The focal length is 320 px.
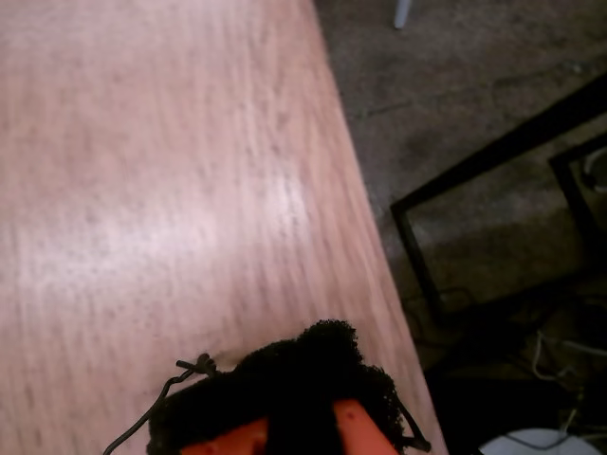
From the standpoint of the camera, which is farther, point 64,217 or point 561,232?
point 561,232

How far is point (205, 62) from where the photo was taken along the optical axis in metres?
0.097

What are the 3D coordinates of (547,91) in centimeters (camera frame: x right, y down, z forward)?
(56.1, -28.0, 65.9)

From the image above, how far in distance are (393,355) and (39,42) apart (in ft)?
0.462

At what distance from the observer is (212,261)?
0.297 feet

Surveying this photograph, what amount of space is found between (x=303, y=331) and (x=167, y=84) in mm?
82

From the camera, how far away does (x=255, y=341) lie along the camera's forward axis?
0.088 metres

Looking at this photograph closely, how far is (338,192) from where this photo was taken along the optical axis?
0.092m

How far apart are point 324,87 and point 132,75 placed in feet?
0.191

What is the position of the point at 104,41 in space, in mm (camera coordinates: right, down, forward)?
(-53, -57, 99)

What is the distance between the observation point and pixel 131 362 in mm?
89

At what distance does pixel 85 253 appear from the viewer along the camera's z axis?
0.093 m

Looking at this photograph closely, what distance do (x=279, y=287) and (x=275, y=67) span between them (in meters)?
0.064

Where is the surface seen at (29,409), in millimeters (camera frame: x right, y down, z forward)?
(-69, 51, 89)

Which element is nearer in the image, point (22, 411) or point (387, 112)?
point (22, 411)

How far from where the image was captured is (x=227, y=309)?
89 mm

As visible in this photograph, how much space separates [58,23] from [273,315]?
11.2 centimetres

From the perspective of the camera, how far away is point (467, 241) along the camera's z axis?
0.637 meters

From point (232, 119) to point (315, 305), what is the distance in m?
0.059

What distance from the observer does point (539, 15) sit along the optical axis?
672 millimetres

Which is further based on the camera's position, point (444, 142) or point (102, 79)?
point (444, 142)
